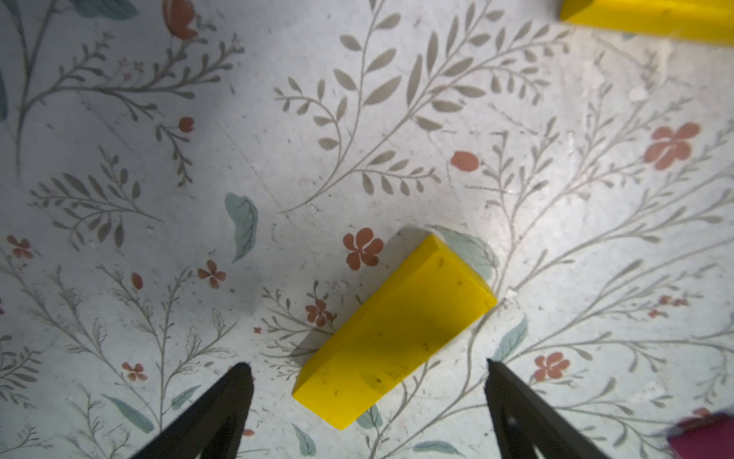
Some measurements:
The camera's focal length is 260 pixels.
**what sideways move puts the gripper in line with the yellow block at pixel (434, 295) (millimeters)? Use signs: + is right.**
23

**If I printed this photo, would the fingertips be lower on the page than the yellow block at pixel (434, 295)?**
yes

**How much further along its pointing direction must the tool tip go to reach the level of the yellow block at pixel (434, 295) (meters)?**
0.007

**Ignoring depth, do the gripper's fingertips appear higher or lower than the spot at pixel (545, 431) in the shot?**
higher

